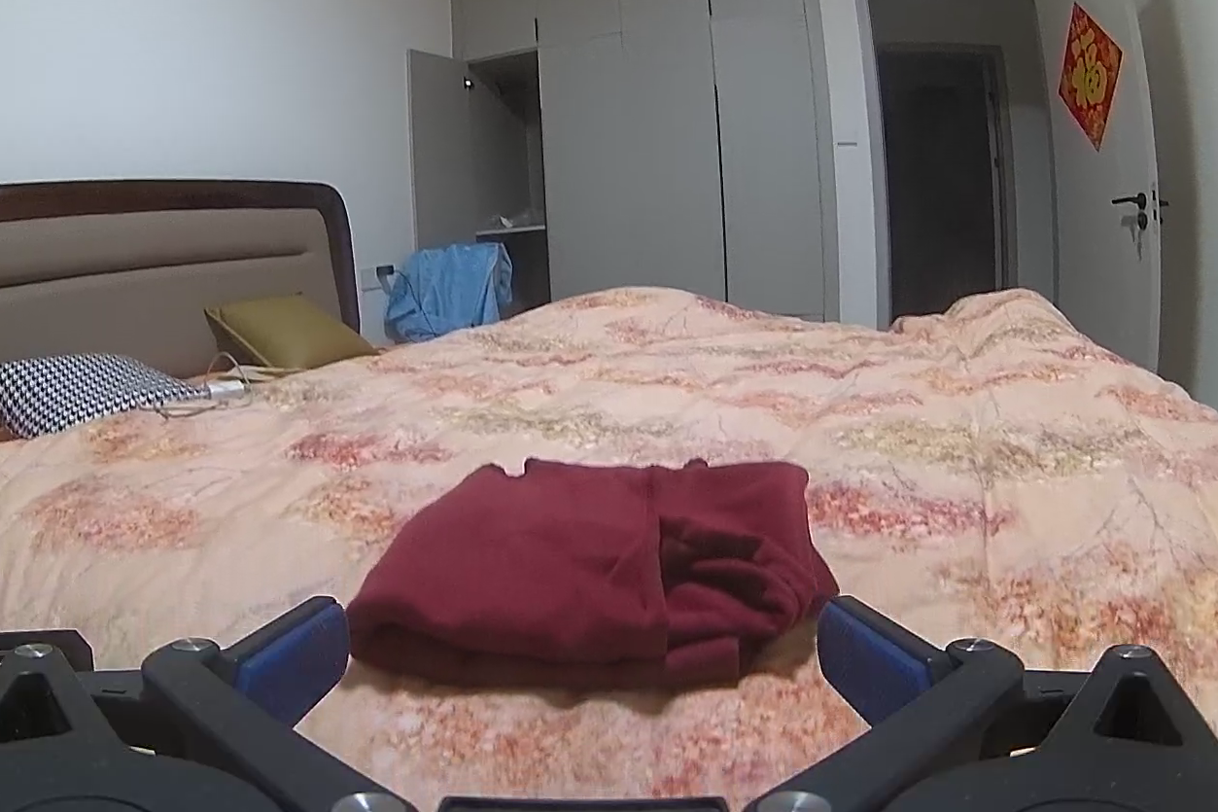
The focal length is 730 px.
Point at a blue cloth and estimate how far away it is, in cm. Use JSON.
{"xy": [458, 285], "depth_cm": 297.1}
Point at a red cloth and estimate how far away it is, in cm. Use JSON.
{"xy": [561, 575], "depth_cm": 39.0}
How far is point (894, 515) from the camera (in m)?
0.523
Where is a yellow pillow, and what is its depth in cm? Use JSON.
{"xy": [269, 330], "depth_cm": 188.6}
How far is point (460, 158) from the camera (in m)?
3.406
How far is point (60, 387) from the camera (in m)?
1.151
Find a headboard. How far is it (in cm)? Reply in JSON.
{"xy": [86, 259], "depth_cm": 148.0}
